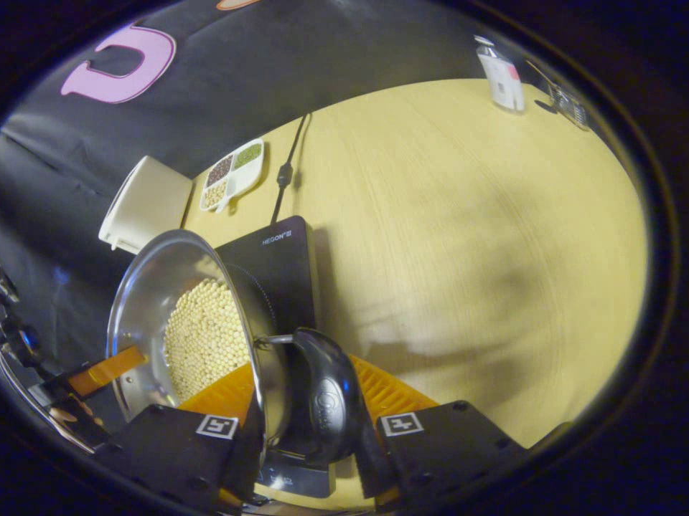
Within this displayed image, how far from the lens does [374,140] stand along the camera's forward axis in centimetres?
29.6

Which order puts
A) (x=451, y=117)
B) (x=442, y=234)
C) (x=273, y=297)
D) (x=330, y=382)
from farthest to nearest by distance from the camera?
(x=451, y=117) → (x=442, y=234) → (x=273, y=297) → (x=330, y=382)

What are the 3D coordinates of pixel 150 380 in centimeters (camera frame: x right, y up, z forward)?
(-24.7, -18.9, 17.7)

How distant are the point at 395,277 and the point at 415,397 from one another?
141 millimetres

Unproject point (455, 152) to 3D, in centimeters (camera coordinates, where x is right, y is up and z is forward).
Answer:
(14.9, 15.1, 24.0)

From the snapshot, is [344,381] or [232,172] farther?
[232,172]

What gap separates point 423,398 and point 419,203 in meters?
0.210

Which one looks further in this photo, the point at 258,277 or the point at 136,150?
the point at 136,150

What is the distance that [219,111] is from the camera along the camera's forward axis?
0.328 meters

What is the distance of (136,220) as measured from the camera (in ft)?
0.980

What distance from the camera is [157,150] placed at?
0.358 m

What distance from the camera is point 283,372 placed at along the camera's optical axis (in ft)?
0.384

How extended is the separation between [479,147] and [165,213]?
57.6 cm

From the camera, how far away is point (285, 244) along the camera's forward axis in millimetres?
205

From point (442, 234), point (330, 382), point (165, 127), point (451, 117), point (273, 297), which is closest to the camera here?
point (330, 382)

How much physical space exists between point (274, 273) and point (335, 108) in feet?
1.320

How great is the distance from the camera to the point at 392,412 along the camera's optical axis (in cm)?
7.4

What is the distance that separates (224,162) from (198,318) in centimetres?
39.0

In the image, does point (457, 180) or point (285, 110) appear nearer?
point (457, 180)

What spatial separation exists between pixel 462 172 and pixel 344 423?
0.926ft

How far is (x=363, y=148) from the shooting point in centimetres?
29.7

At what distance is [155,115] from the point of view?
0.264 meters

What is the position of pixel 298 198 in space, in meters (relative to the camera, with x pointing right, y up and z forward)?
(-0.060, 0.094, 0.303)
